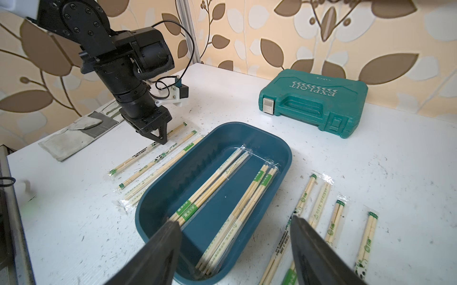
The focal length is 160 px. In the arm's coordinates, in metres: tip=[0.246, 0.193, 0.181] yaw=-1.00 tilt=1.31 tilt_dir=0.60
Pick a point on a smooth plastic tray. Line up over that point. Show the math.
Smooth plastic tray: pixel (172, 189)
Spot straight below the gripper: below the picture
Gap right in the picture ≈ -0.126 m
Gap up in the picture ≈ 0.122 m
Picture right, in the arm's axes = (cos(yaw), sin(yaw)) = (cos(-1.00), sin(-1.00)) = (0.540, -0.841)
Picture up, in the arm's axes = (-sin(yaw), cos(yaw)) = (0.841, 0.540)
Move = gap right × picture right + gap up × picture up = -0.126 × (0.540, -0.841) + 0.122 × (0.841, 0.540) = (0.035, 0.172) m
Target = tip + move = (0.246, 0.193) + (0.035, 0.172) = (0.281, 0.365) m
Length of the move = √(0.035² + 0.172²) = 0.176 m
Lined up before moving (within 0.02 m)? 0.176 ≥ 0.02, so no
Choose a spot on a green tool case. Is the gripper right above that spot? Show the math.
Green tool case: pixel (324, 101)
Spot straight below the gripper: below the picture
Gap right in the picture ≈ 0.212 m
Gap up in the picture ≈ 0.318 m
Picture right, in the arm's axes = (cos(yaw), sin(yaw)) = (cos(-1.00), sin(-1.00)) = (0.540, -0.841)
Picture up, in the arm's axes = (-sin(yaw), cos(yaw)) = (0.841, 0.540)
Move = gap right × picture right + gap up × picture up = 0.212 × (0.540, -0.841) + 0.318 × (0.841, 0.540) = (0.382, -0.007) m
Target = tip + move = (0.246, 0.193) + (0.382, -0.007) = (0.628, 0.186) m
Length of the move = √(0.382² + (-0.007)²) = 0.382 m
Lined up (within 0.02 m)? 0.382 ≥ 0.02, so no
